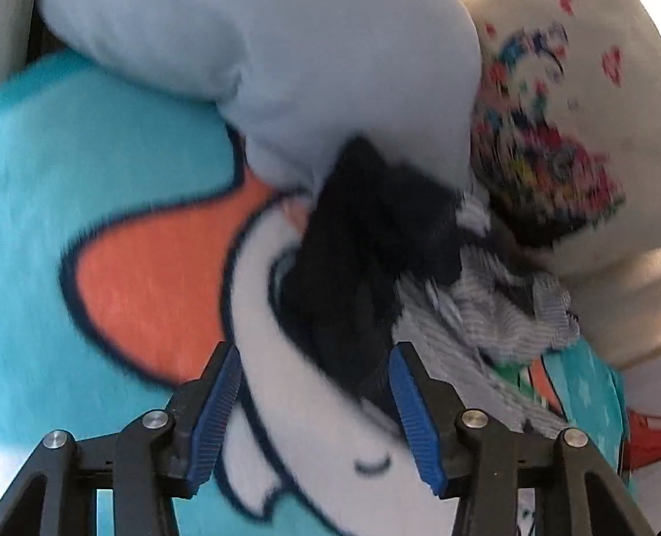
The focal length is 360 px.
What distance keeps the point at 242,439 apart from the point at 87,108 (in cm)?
21.6

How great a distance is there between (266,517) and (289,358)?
0.285 ft

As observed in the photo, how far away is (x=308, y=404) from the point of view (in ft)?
0.591

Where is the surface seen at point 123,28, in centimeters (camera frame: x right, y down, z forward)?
(-12.7, -14.8, 15.4)

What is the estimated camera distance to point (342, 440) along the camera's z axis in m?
0.181

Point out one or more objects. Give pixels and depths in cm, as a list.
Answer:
- pants (377, 274): 22.9 cm
- cream floral cushion (602, 100): 18.6 cm
- pale blue pillow (250, 19): 15.5 cm

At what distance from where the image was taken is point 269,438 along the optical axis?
15.9cm

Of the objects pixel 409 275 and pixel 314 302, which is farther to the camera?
pixel 409 275

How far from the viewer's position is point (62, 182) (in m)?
0.144

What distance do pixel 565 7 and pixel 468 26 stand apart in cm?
7.9

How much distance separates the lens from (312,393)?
0.607 feet

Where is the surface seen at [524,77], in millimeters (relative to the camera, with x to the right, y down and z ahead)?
(152, -145, 215)

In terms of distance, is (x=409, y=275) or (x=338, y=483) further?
(x=409, y=275)

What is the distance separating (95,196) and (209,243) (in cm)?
7.0

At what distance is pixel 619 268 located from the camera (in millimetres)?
419

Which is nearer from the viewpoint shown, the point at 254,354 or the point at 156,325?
the point at 156,325

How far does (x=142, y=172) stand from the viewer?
0.593ft

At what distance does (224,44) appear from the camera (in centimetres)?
17.1
